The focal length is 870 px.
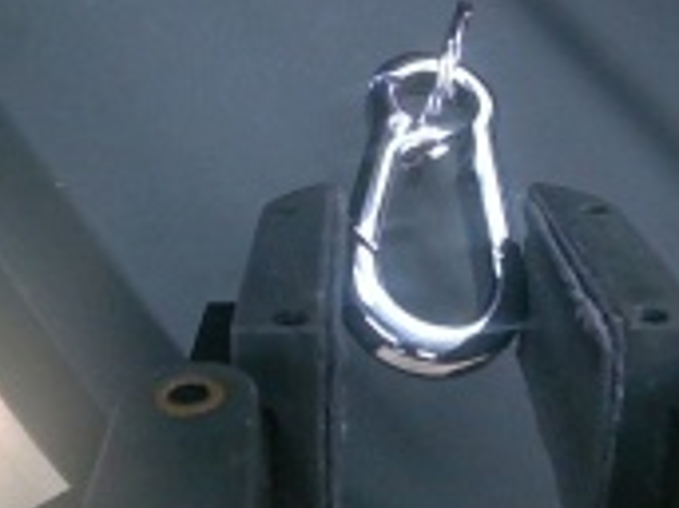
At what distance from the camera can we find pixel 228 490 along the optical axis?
2.42 inches

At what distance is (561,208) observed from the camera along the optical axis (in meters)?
0.098

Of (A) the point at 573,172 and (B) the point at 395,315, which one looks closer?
(B) the point at 395,315

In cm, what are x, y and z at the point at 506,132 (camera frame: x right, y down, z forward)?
(3.1, -2.2, 15.7)

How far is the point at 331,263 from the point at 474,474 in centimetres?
8.1

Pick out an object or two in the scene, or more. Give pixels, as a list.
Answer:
- carabiner [422, 232]

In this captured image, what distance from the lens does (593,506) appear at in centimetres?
8.0

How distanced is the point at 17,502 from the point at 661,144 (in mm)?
133

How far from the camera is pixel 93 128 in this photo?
16.0 centimetres

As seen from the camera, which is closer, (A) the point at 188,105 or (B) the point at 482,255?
(B) the point at 482,255

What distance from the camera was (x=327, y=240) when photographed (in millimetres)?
91

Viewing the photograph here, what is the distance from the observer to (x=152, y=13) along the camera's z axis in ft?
0.528

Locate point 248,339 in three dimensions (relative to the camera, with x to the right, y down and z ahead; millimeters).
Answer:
(-8, 7, 76)

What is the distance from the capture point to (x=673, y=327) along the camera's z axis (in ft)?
0.242

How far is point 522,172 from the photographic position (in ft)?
0.515

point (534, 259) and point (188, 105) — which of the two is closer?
point (534, 259)

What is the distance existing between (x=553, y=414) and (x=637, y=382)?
0.71 inches

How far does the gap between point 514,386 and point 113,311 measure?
0.241 ft
